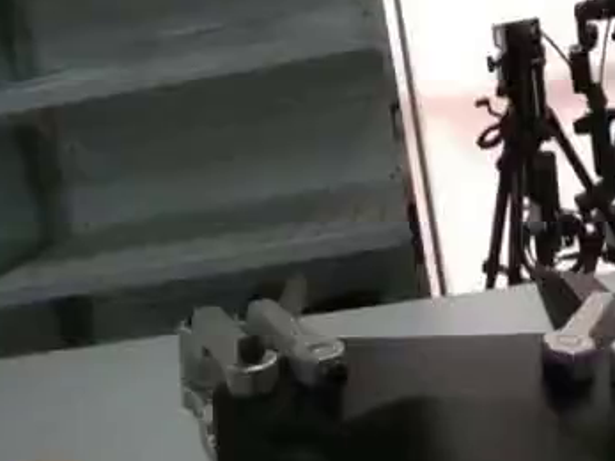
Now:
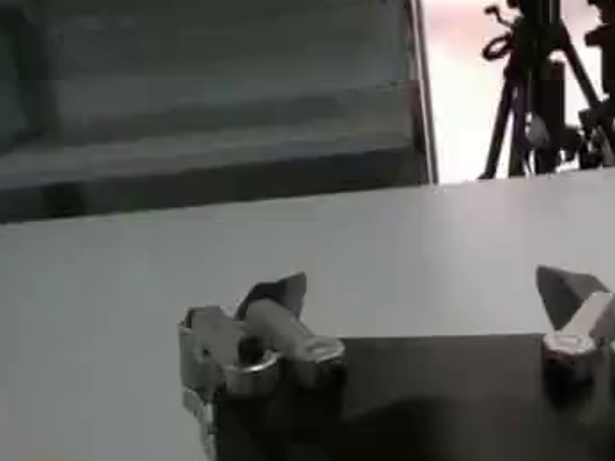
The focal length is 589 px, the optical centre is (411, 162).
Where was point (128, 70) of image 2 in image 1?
[136, 177]
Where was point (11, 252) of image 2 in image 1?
[12, 388]
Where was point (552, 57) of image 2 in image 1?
[542, 147]
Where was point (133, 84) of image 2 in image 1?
[141, 190]
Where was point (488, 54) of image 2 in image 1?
[483, 142]
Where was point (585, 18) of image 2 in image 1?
[573, 106]
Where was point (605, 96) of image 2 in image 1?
[599, 179]
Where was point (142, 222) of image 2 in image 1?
[140, 349]
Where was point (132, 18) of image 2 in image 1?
[139, 128]
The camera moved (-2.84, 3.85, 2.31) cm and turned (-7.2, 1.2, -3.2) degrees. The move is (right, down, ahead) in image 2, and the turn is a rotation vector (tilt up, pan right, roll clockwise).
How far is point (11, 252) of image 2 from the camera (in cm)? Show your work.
Same point in image 1: (12, 388)
Lens distortion: too large to triangulate
Depth by eye ≈ 54.1 cm
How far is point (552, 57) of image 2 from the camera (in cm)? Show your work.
Same point in image 1: (542, 147)
Lens distortion: small
Without the rotation = (542, 147) rotated by (7.2, -1.2, 3.2) degrees = (533, 80)
Disparity in y = 80 - 57 = 23 px
Pixels from centre = 80 - 162 = -82 px
Depth = (focal length * move down - pixels from centre * move ahead) / disparity = (589 * 3.85 - (-82) * 2.31) / 23 = (2267.65 - (-189.42)) / 23 = 2457.07 / 23 = 106.8 cm
